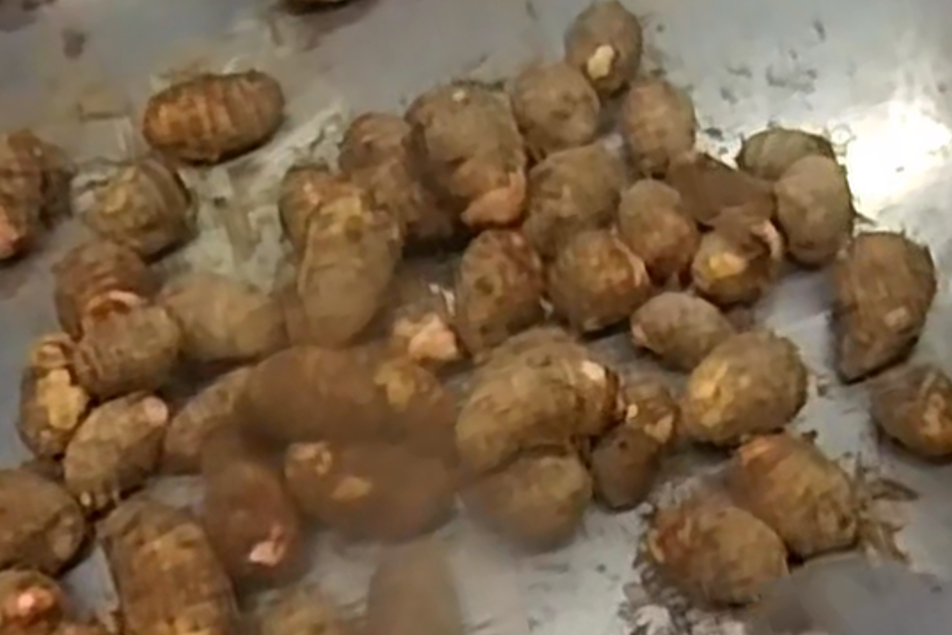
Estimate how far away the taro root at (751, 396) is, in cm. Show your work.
Edge pixels: (679, 397), (807, 397)
True size ≈ 5.9 cm
Size in pixels = 807 - 679 = 128 px
Focal length ≈ 1250 px
Depth = focal length × true size / size in pixels = 1250 × 5.9 / 128 = 57.6 cm
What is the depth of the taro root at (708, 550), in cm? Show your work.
Edge pixels: (646, 550), (786, 550)
True size ≈ 6.1 cm
Size in pixels = 786 - 646 = 140 px
Depth = focal length × true size / size in pixels = 1250 × 6.1 / 140 = 54.5 cm
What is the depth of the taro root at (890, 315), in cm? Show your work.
Edge pixels: (870, 230), (870, 378)
True size ≈ 7.2 cm
Size in pixels = 378 - 230 = 148 px
Depth = focal length × true size / size in pixels = 1250 × 7.2 / 148 = 60.8 cm
